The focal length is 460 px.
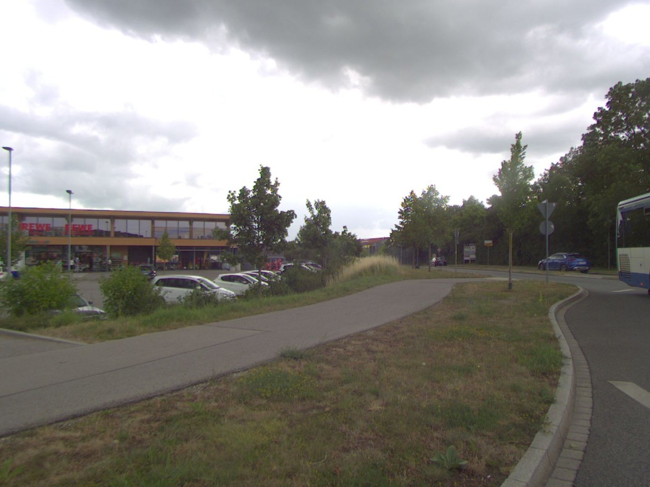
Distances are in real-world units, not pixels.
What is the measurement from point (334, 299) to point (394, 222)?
86.6 ft

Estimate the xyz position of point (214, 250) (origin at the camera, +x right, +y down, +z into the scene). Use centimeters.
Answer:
(-1717, 113, 7140)

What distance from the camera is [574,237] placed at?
4537 cm

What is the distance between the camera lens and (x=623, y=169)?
3299 centimetres

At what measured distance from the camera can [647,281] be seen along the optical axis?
1333 cm

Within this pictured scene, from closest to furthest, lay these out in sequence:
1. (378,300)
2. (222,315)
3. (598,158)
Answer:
(222,315), (378,300), (598,158)

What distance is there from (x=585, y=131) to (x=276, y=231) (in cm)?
3481

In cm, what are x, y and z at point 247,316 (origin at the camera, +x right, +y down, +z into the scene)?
(-162, 148, 959)

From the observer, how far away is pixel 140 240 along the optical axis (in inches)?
2347

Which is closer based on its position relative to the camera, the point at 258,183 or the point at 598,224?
the point at 258,183

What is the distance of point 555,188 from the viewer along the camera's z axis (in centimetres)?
5279

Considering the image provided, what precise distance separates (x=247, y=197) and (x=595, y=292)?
13.1m

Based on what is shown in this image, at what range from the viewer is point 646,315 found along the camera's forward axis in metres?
9.53

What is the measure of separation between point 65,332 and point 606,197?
3851 centimetres

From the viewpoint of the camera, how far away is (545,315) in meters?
9.12

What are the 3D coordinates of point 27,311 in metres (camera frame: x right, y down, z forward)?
(-6.76, 1.49, 10.52)

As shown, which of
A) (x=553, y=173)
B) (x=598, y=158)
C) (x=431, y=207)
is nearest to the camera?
(x=431, y=207)

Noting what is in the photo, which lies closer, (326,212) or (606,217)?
(326,212)

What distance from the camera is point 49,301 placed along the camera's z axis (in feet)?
39.8

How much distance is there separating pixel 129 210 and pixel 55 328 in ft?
201

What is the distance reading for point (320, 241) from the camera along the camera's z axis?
109 feet

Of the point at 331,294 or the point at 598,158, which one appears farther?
the point at 598,158

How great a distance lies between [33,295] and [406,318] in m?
9.64
